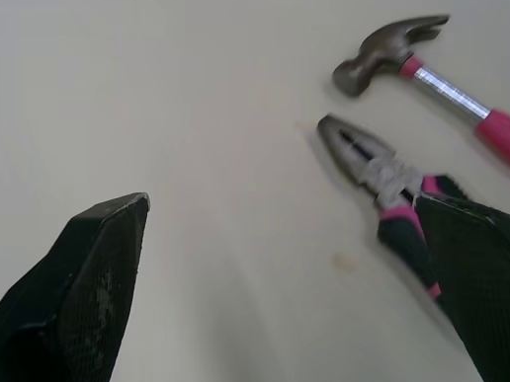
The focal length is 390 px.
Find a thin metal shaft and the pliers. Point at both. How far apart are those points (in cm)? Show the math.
Thin metal shaft: pixel (427, 77), depth ≈ 22.4 cm
Pliers: pixel (368, 161), depth ≈ 20.8 cm
Offset in the image plane ≈ 6.3 cm
Depth offset = 22.4 − 20.8 = 1.6 cm
Straight-line distance = √(offset in the image plane² + depth offset²) = √(6.3² + 1.6²) = 6.5 cm
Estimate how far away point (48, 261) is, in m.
0.064
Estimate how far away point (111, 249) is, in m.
0.074
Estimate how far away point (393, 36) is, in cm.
22.8
